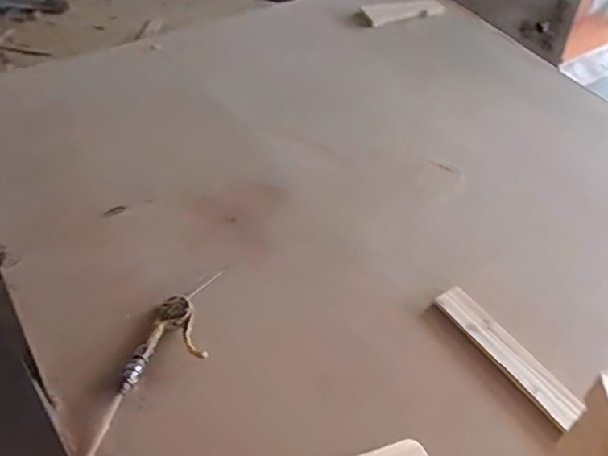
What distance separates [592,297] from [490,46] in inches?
30.62

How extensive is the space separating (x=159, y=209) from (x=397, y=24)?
2.916 feet

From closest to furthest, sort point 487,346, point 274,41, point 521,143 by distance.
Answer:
point 487,346, point 521,143, point 274,41

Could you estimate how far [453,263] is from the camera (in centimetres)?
103.0

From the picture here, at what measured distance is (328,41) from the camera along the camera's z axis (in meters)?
1.520

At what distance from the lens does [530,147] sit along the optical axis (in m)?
1.289

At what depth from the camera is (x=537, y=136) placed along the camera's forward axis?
1312 millimetres

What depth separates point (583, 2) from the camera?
188.6 centimetres

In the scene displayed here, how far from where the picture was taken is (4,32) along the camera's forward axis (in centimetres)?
214.2

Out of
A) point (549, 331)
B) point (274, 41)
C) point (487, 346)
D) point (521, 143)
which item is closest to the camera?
point (487, 346)

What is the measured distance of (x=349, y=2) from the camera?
62.27 inches

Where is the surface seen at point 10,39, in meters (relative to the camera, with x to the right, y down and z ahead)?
(-1.032, -0.662, 2.179)

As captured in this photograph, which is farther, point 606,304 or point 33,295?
point 606,304

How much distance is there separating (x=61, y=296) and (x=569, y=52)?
72.50 inches

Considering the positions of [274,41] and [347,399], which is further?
[274,41]

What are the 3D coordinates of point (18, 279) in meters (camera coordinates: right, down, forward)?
(-0.427, 0.078, 0.910)

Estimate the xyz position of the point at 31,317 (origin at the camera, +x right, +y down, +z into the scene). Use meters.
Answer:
(-0.389, 0.129, 0.865)

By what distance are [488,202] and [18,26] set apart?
1925mm

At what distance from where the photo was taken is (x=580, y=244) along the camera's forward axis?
105.1 centimetres

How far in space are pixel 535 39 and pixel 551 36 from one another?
4.9cm

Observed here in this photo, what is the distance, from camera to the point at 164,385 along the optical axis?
787 millimetres

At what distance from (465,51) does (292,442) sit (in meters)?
1.092

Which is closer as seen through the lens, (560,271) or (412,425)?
(412,425)
